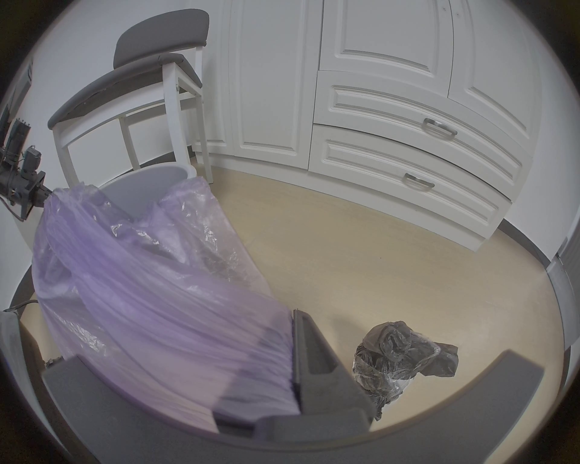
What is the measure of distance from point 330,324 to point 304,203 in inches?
16.38

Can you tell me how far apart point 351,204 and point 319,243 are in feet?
0.886

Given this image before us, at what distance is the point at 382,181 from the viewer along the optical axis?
481mm

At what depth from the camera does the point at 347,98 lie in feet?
1.237

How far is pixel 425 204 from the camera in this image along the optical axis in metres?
0.442

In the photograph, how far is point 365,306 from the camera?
0.945 ft

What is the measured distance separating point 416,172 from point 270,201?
1.701ft

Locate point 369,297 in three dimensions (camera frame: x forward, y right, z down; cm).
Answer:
(30.2, 17.4, 14.1)

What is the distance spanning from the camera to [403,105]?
31.1cm

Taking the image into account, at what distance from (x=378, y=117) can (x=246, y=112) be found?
0.514 m

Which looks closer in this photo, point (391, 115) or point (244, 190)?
point (391, 115)

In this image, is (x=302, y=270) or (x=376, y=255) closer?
(x=302, y=270)

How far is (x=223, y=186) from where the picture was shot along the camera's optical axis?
2.155ft

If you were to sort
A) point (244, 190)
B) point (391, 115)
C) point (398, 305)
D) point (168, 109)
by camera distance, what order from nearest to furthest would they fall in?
point (168, 109) → point (398, 305) → point (391, 115) → point (244, 190)

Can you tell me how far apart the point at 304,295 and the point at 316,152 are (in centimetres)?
49.2

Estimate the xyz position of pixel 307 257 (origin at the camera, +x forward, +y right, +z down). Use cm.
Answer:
(38.3, 4.3, 6.2)

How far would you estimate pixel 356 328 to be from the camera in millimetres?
254

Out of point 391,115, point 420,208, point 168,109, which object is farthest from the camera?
point 420,208

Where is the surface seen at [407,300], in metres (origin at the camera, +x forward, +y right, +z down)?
(0.291, 0.273, 0.157)

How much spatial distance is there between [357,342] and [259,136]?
75.8cm

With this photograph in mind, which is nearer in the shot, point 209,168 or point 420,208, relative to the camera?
point 420,208

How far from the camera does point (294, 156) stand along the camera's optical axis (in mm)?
590

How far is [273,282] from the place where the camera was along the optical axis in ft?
1.068
